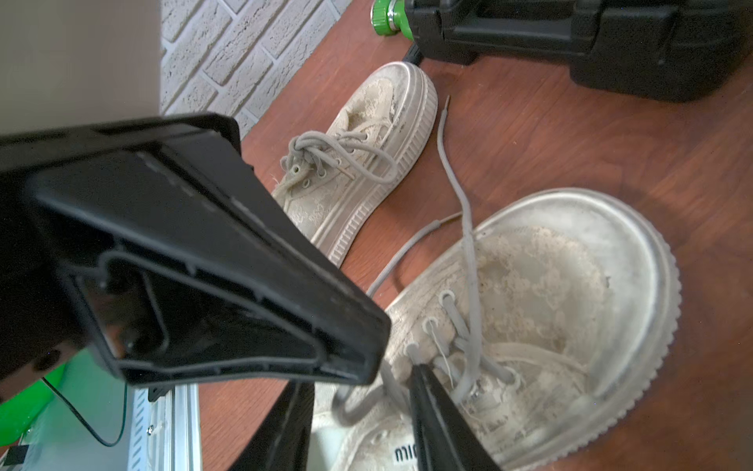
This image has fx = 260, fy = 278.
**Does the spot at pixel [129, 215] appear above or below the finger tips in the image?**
above

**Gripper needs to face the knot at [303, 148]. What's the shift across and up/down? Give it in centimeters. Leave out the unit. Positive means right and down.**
-5.0, -4.8

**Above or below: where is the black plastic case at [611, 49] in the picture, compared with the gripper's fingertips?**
above

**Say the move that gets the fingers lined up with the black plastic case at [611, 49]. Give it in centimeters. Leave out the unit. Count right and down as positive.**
13.8, -10.7

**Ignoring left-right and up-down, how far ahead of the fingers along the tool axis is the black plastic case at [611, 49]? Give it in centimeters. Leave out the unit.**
11.3

